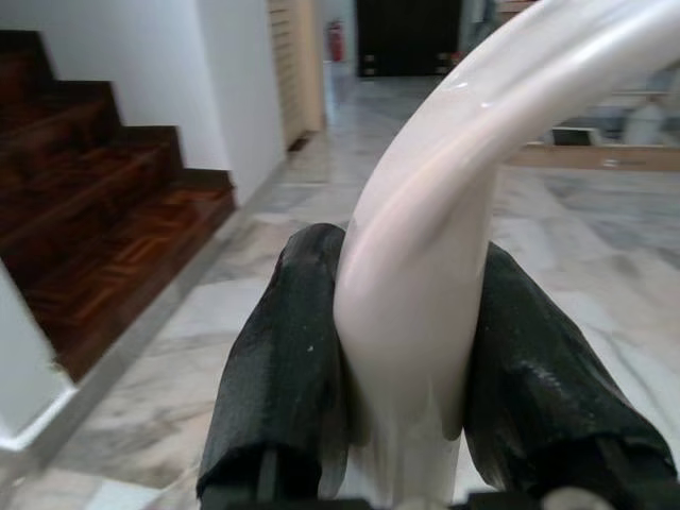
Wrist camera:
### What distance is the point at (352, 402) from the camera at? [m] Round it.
0.06

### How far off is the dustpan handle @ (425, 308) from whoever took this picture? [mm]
56

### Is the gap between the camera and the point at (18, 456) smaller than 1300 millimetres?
Yes.

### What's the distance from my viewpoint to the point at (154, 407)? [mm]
952

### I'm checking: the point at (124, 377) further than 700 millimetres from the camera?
Yes.

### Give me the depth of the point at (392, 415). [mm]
65

